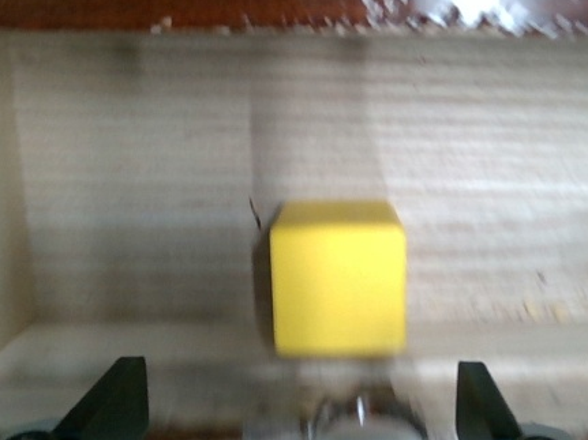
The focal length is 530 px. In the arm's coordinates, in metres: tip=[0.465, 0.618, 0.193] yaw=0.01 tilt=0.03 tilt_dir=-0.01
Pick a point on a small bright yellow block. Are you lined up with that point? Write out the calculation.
Small bright yellow block: pixel (336, 251)
Spot straight below the gripper: (309, 328)
Gap right in the picture: about 0.010 m
Gap up in the picture: about 0.030 m
Picture right, in the arm's axes = (cos(yaw), sin(yaw)) = (cos(0.01), sin(0.01)) = (1.000, 0.010)
Picture up, in the arm's axes = (-sin(yaw), cos(yaw)) = (-0.010, 1.000)
Move = gap right * picture right + gap up * picture up = 0.010 * (1.000, 0.010) + 0.030 * (-0.010, 1.000) = (0.010, 0.030) m
New position = tip + move = (0.465, 0.618) + (0.010, 0.030) = (0.475, 0.648) m
Length of the move = sqrt(0.010^2 + 0.030^2) = 0.032 m
Lined up (within 0.02 m)? 0.032 >= 0.02, so no
